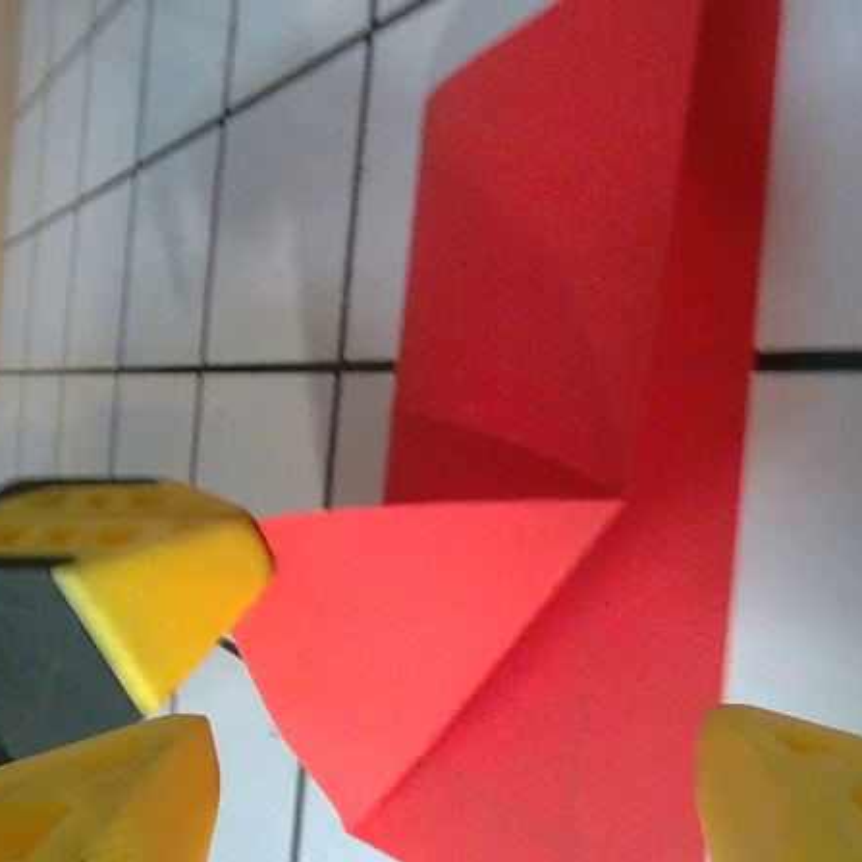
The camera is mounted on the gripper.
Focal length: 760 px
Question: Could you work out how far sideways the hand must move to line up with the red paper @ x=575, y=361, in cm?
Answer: 2.7 cm to the right.

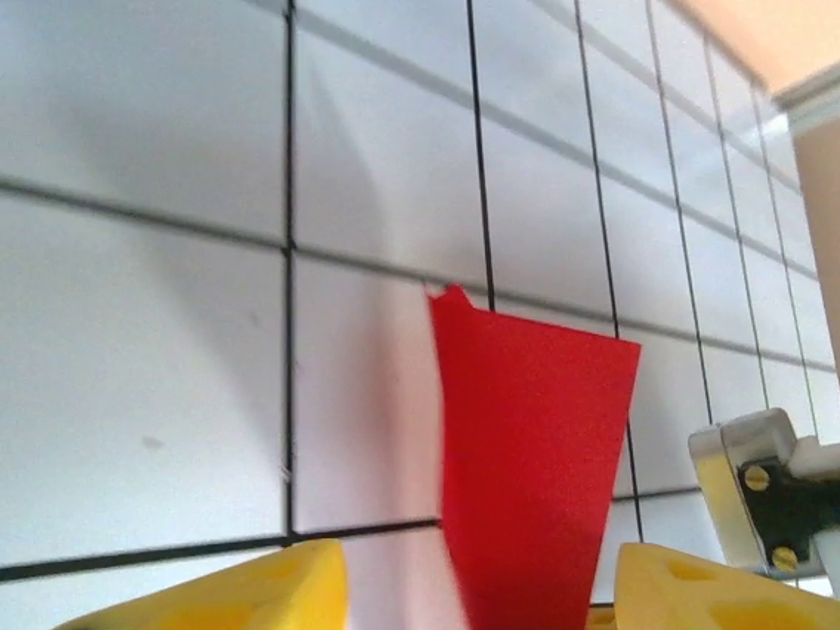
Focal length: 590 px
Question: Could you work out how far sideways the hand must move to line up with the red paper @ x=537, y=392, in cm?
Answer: 1.9 cm to the right.

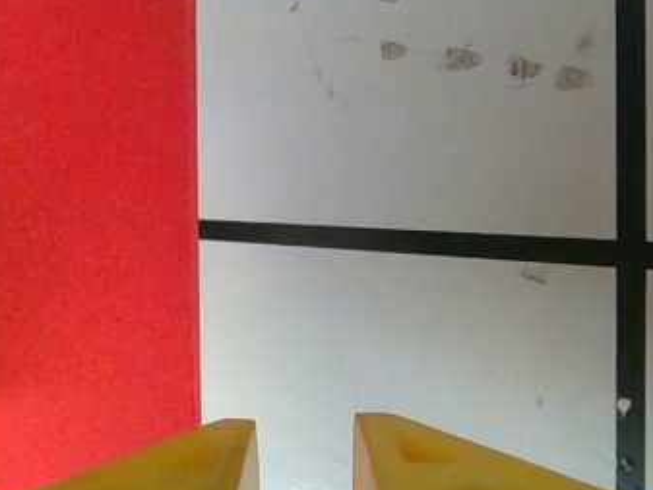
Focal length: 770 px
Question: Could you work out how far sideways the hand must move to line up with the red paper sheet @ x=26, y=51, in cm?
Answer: 6.0 cm to the left.

